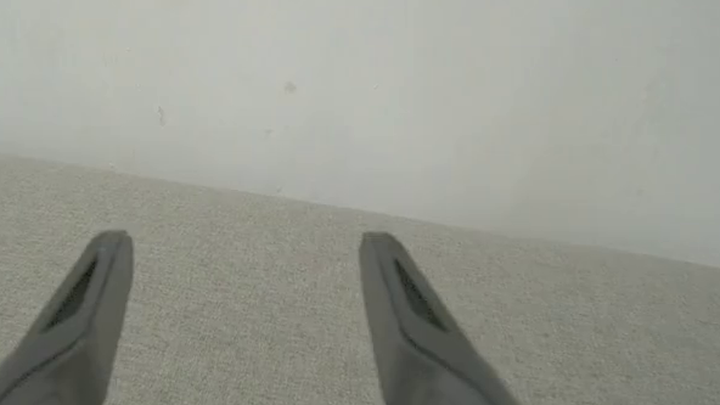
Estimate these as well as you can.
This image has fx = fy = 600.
From the lens, the point at (434, 56) is about 21 in away.
With the point at (89, 336) set to zero depth, the point at (504, 82) sits at 18 in.
Looking through the camera, the point at (23, 241) is about 14 in away.
From the lens, the point at (178, 96) is about 22 in away.
Comparing the point at (246, 169) and the point at (580, 39), the more distant object is the point at (246, 169).
